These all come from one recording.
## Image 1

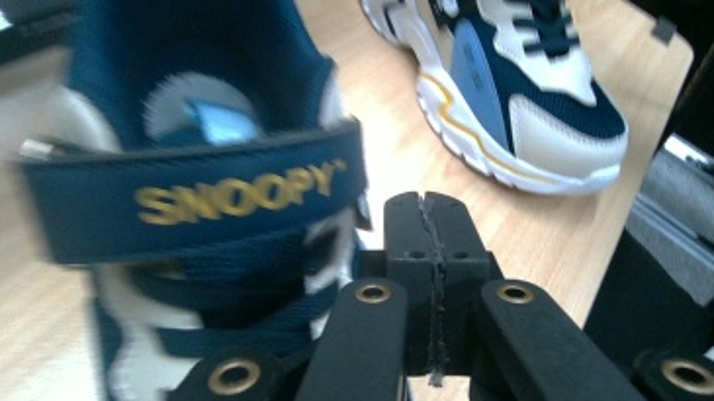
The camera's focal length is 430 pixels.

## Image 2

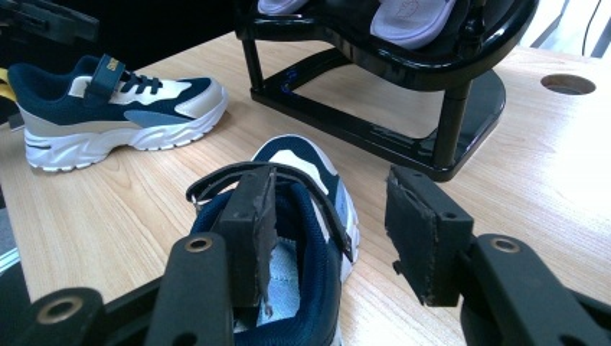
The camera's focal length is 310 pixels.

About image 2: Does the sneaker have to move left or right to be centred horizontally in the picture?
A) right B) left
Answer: A
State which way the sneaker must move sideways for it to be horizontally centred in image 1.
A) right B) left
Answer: B
